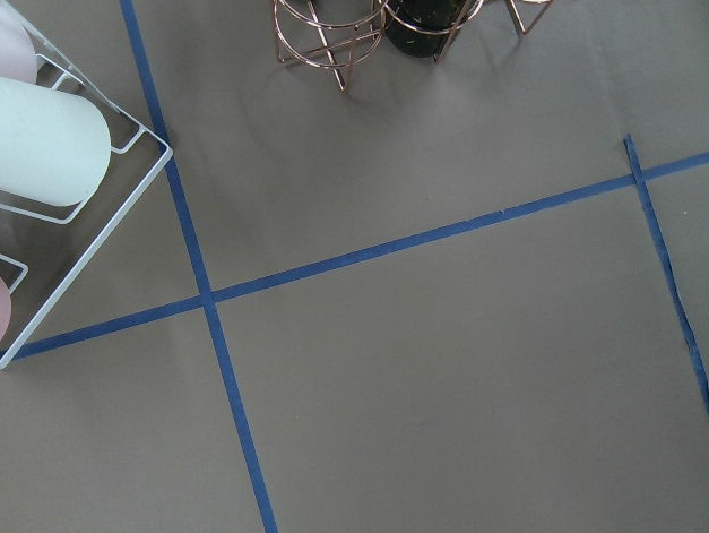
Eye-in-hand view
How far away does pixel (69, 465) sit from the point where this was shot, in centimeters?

~41.7 cm

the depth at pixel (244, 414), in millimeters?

~433 mm

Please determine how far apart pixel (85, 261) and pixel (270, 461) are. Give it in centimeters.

~22.2 cm

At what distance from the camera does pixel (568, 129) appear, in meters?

~0.477 m

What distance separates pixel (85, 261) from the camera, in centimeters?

~42.8 cm

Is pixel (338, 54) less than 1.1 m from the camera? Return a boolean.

true

